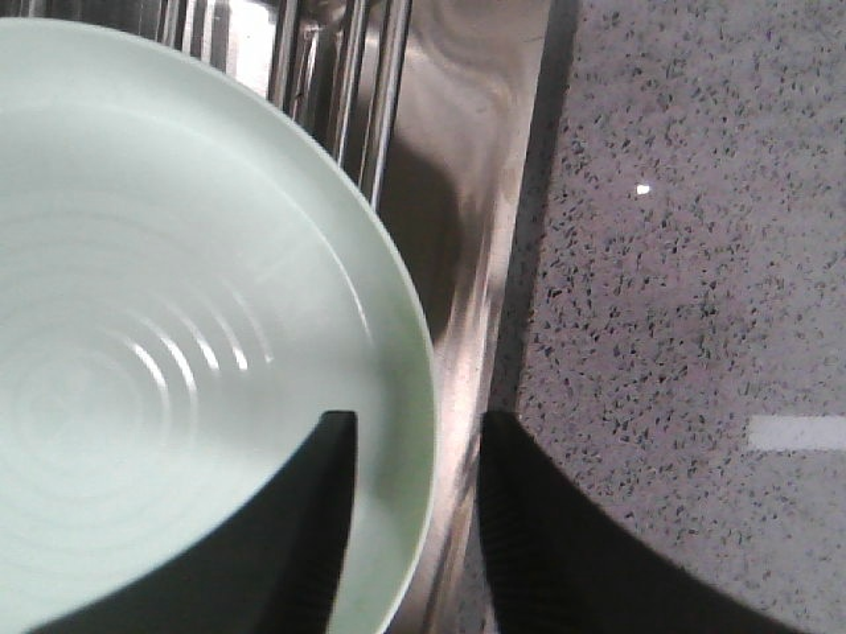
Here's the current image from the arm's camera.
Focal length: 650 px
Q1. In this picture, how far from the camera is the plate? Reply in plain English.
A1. The camera is 16.9 cm from the plate.

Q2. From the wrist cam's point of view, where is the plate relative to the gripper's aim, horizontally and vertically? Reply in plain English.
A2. Adjust 5.5 cm to the left and 1.3 cm up.

